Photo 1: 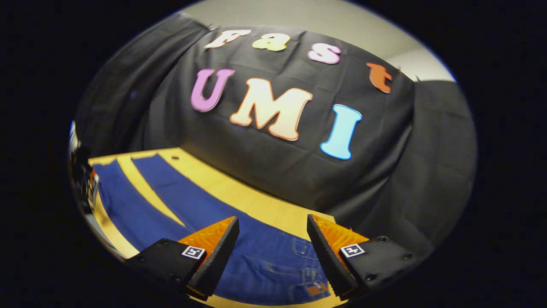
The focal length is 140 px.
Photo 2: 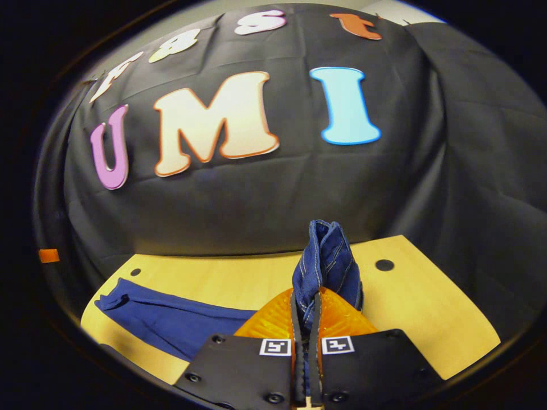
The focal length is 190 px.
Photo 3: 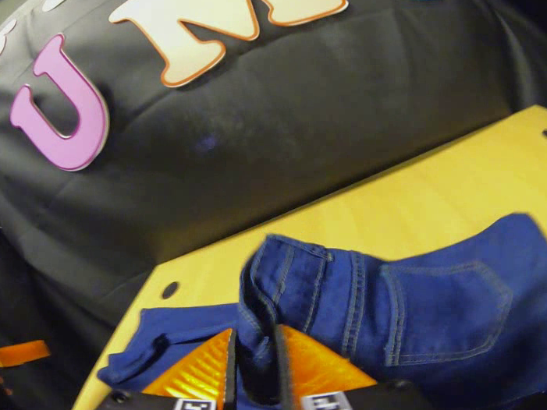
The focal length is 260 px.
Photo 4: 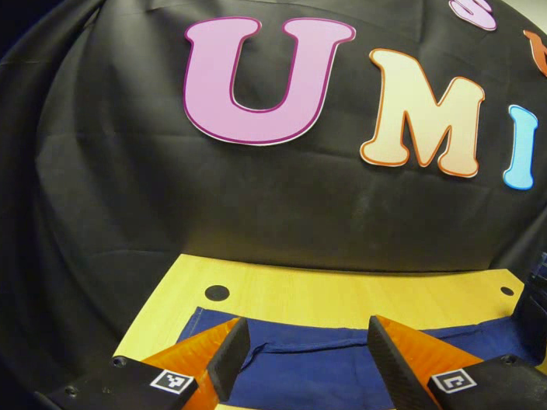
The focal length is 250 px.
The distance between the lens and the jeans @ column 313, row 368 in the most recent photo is 32.9 centimetres.
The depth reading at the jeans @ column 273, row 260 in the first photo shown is 25.8 centimetres.
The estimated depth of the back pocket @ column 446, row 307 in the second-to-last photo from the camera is 14.7 centimetres.
